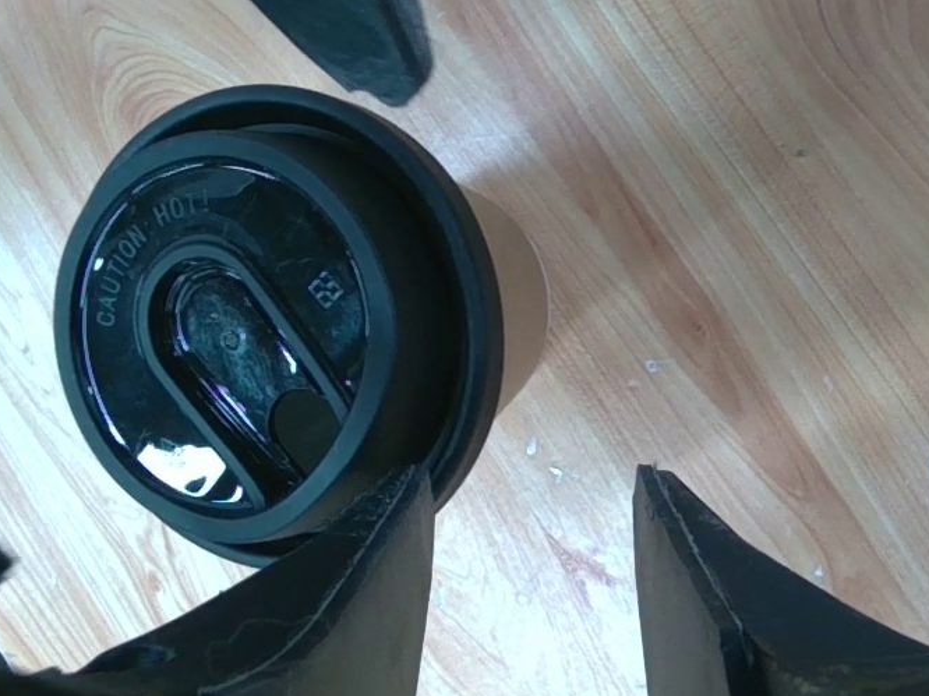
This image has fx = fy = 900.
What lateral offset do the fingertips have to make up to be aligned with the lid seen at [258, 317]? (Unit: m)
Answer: 0.04 meters left.
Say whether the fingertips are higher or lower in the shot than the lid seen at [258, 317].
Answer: Lower.
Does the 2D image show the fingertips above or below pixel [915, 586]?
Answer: Above.
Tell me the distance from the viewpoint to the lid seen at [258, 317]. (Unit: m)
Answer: 0.15 meters.
